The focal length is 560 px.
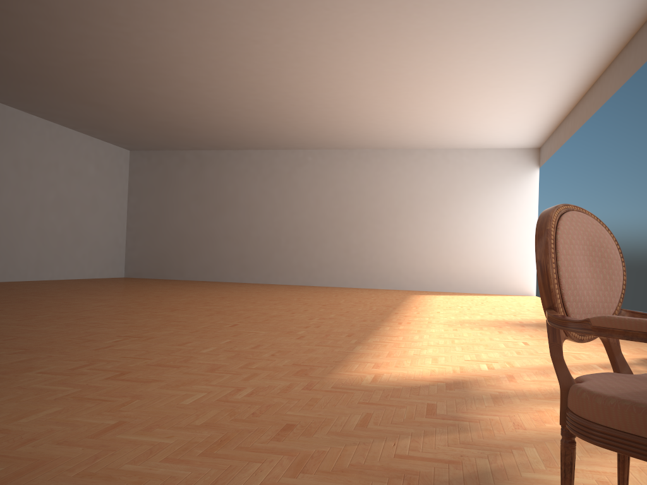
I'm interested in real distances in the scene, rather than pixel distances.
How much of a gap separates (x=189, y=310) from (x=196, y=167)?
10382 millimetres

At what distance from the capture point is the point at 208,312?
24.4 ft

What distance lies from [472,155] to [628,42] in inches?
298

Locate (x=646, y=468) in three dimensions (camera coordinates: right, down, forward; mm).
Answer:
(1204, 818, 2092)

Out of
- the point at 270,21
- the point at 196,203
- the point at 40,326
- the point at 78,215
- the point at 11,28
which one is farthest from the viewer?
the point at 196,203

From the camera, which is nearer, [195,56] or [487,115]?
[195,56]

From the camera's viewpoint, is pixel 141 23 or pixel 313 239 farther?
pixel 313 239

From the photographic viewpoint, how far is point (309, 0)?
277 inches

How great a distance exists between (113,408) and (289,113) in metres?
10.6

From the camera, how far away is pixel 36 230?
13.7m

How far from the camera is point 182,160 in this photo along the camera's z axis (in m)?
17.3

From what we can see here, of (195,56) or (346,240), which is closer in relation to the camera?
(195,56)

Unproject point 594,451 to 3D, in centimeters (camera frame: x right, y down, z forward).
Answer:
(110, 82, 227)

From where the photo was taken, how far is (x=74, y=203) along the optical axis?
49.6 feet

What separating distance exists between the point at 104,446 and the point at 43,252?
13.4 meters

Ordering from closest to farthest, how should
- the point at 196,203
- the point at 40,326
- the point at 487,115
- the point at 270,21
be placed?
1. the point at 40,326
2. the point at 270,21
3. the point at 487,115
4. the point at 196,203

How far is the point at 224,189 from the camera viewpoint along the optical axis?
55.7 feet

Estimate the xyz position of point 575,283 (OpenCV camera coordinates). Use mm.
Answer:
(710, 95, 1577)

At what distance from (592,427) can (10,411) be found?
2398 millimetres

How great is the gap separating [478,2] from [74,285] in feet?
33.1

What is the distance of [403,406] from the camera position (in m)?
2.88

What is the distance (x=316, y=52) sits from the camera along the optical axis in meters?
8.77

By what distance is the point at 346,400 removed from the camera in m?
2.96
